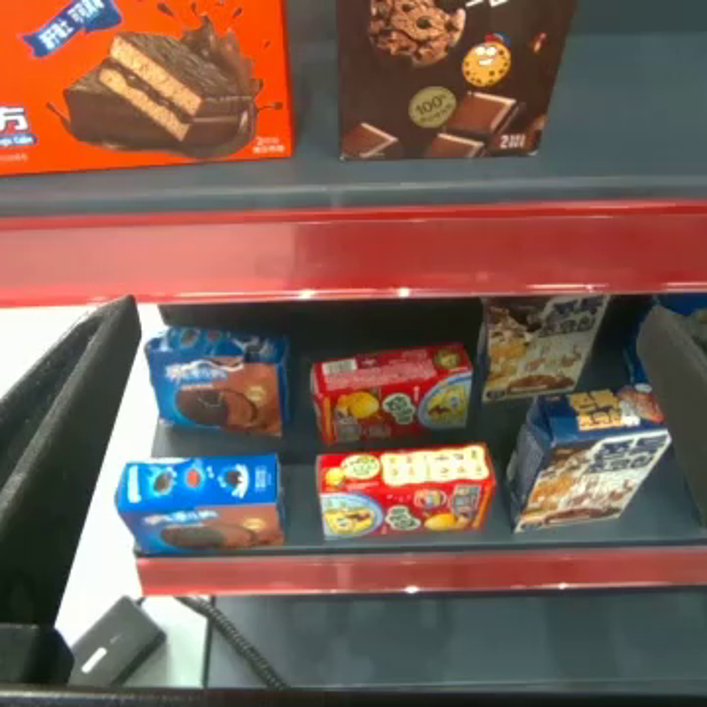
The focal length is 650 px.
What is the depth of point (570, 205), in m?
0.266
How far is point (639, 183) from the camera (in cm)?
26.8
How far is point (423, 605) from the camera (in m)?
0.956
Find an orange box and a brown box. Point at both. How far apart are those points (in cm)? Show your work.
Orange box: at (34, 87), depth ≈ 24.8 cm
Brown box: at (448, 61), depth ≈ 24.4 cm
Difference across the image ≈ 16.1 cm
Depth difference = 24.8 − 24.4 = 0.4 cm
Total distance = √(difference across the image² + depth difference²) = √(16.1² + 0.4²) = 16.1 cm
